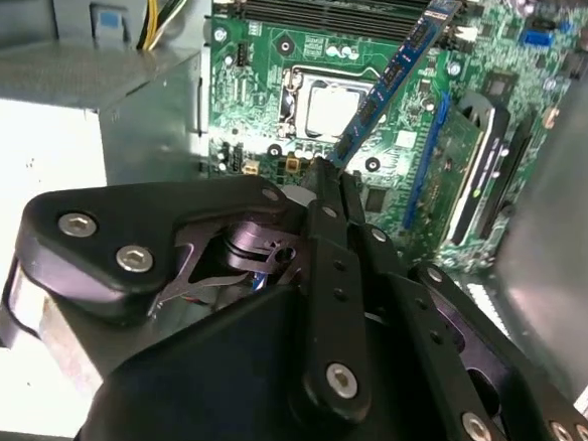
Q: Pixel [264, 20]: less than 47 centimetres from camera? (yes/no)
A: yes
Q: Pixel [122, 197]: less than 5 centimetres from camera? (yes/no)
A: no
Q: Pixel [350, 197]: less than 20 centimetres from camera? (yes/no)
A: yes
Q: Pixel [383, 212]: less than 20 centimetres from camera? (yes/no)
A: no
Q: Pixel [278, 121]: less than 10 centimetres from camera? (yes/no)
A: no
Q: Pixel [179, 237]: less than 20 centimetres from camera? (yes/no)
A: yes
